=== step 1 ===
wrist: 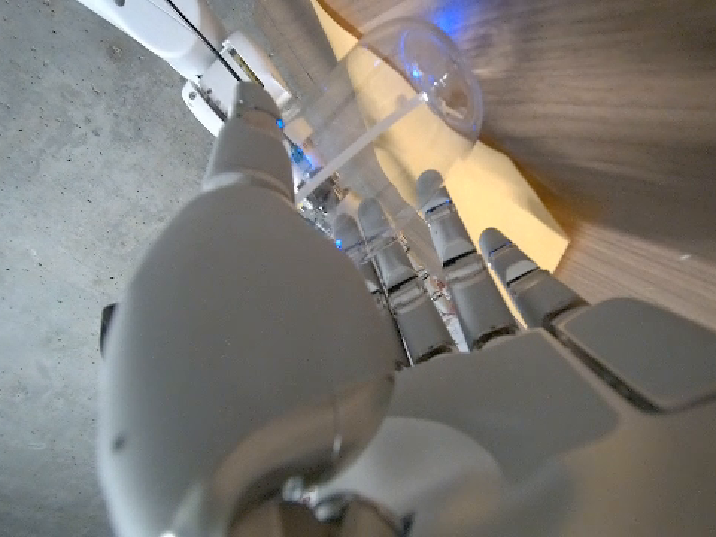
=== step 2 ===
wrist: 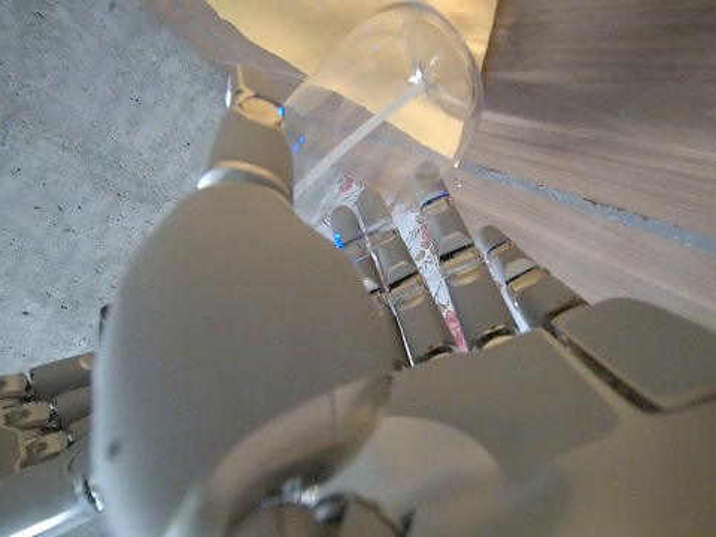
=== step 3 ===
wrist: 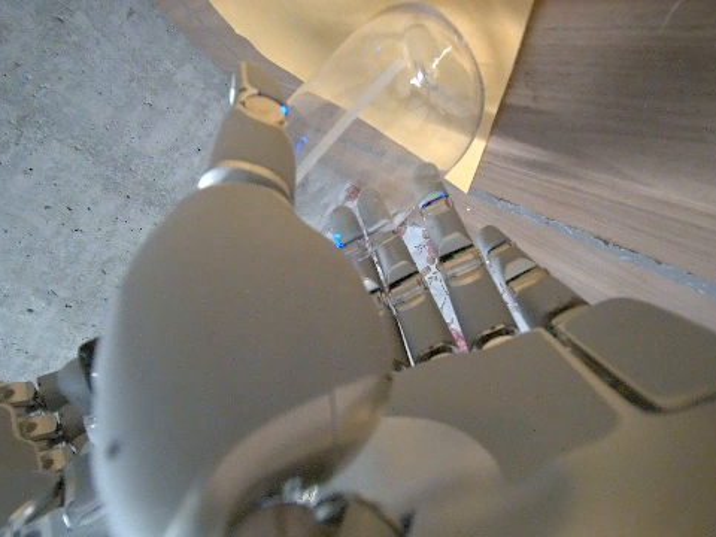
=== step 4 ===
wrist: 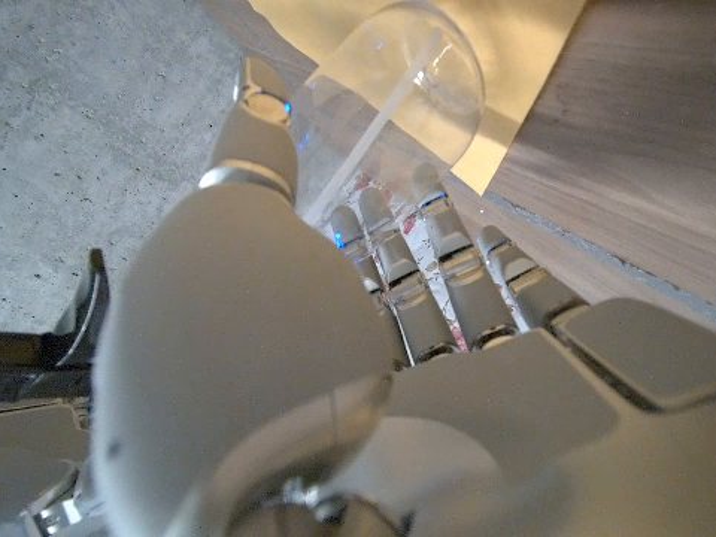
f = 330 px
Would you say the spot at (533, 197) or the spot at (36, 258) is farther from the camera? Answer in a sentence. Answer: Between the spot at (533, 197) and the spot at (36, 258), the greater distance from the camera belongs to the spot at (36, 258).
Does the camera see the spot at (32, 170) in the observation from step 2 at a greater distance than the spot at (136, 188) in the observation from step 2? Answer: No
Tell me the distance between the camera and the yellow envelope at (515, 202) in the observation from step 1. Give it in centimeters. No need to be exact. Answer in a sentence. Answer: The yellow envelope at (515, 202) in the observation from step 1 has a depth from the camera of 21 centimetres.
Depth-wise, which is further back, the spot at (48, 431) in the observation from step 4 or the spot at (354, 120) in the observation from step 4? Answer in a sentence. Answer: Of the spot at (48, 431) in the observation from step 4 and the spot at (354, 120) in the observation from step 4, the more remote from the camera is the spot at (48, 431) in the observation from step 4.
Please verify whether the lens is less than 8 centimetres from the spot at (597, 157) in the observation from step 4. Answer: No
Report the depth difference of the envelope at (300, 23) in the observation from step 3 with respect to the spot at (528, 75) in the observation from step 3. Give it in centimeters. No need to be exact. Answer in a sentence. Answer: Subtracting the depth of the spot at (528, 75) in the observation from step 3 from that of the envelope at (300, 23) in the observation from step 3 gives 10 centimetres.
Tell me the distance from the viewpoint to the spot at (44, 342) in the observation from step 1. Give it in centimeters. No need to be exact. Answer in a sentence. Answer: From where the picture was taken, the spot at (44, 342) in the observation from step 1 is about 88 centimetres away.
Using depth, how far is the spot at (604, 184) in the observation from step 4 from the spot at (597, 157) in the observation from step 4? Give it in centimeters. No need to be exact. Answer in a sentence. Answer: The segment joining the spot at (604, 184) in the observation from step 4 and the spot at (597, 157) in the observation from step 4 has a length of 2 centimetres.
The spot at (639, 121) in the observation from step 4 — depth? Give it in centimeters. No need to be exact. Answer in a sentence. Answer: The camera is separated from the spot at (639, 121) in the observation from step 4 by 12 centimetres.
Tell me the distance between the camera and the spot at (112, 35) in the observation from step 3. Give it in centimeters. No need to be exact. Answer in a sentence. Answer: The spot at (112, 35) in the observation from step 3 lies at roughly 59 centimetres from the camera.
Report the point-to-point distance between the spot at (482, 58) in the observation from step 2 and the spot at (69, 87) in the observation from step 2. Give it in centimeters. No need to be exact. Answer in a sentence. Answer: The spot at (482, 58) in the observation from step 2 and the spot at (69, 87) in the observation from step 2 sit about 73 centimetres from each other.
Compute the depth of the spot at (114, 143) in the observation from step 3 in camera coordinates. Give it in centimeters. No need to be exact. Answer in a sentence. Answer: The estimated depth of the spot at (114, 143) in the observation from step 3 from the camera is 66 centimetres.
